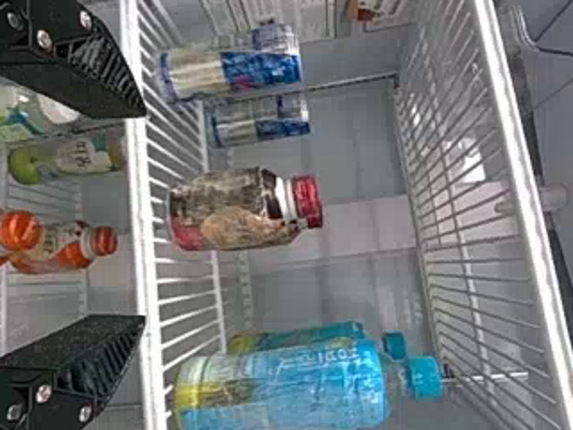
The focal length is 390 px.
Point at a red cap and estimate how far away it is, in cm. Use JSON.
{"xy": [305, 183], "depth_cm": 33.2}
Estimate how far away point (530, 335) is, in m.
0.530
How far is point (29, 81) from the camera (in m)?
0.132
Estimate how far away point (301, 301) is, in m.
0.626
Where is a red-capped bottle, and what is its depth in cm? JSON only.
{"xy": [72, 242], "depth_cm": 50.0}
